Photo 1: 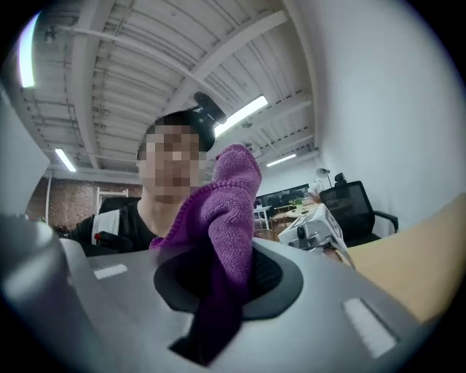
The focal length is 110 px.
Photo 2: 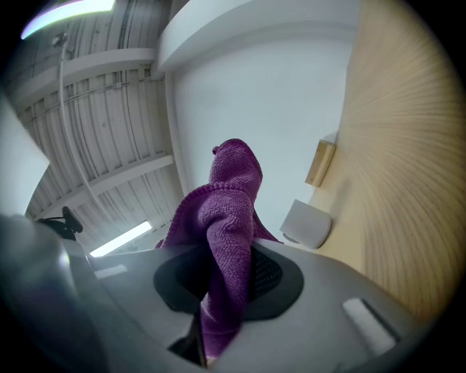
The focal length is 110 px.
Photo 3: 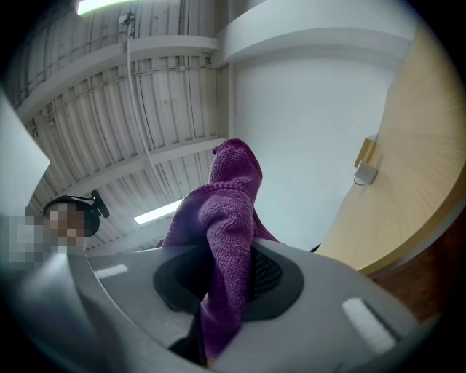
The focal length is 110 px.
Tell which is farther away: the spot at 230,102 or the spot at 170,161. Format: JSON {"answer": "spot at 170,161"}
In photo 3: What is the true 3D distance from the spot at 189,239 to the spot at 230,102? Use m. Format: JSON {"answer_m": 1.72}
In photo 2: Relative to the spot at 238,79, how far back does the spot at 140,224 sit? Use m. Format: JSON {"answer_m": 1.07}
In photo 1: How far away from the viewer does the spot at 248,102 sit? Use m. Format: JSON {"answer_m": 1.28}
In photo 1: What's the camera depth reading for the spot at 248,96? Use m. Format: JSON {"answer_m": 1.65}
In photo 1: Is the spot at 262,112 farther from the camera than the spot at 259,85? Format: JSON {"answer": true}
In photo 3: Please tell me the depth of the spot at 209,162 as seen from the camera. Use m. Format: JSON {"answer_m": 2.13}
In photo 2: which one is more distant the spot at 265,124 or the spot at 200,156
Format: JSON {"answer": "spot at 200,156"}
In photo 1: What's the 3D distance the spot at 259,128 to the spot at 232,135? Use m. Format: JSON {"answer_m": 0.69}
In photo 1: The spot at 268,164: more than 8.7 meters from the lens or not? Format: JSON {"answer": false}
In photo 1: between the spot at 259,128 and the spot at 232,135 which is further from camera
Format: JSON {"answer": "spot at 232,135"}
